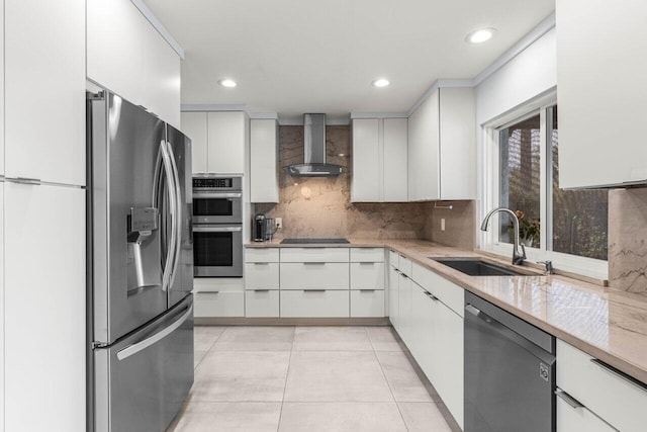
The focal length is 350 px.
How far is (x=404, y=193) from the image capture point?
3982mm

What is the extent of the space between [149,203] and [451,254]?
87.4 inches

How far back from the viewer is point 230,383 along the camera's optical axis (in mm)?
2463

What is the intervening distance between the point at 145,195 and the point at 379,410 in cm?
184

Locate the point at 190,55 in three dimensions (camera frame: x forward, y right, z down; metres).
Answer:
(2.48, -0.95, -1.15)

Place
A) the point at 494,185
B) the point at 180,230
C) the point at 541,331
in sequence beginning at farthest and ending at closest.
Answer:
the point at 494,185 > the point at 180,230 > the point at 541,331

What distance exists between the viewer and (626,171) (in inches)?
43.2

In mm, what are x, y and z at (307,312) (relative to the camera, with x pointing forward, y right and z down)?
(3664, -166, 1019)

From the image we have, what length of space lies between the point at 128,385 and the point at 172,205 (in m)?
0.84

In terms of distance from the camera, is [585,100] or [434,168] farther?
[434,168]

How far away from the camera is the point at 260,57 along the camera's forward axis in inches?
99.0

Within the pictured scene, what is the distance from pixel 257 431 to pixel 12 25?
81.4 inches

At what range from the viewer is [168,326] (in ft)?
5.97

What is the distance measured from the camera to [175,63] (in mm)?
2270

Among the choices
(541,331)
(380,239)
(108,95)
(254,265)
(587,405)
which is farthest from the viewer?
(380,239)

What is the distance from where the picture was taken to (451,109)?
2.97 metres

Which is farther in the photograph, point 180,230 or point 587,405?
point 180,230

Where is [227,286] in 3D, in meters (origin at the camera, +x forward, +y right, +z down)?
(3.65, -1.01, 0.75)

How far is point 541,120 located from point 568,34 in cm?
105

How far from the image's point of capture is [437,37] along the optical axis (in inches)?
87.8

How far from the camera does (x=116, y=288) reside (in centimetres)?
142

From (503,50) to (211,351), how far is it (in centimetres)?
330

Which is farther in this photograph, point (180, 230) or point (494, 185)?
point (494, 185)
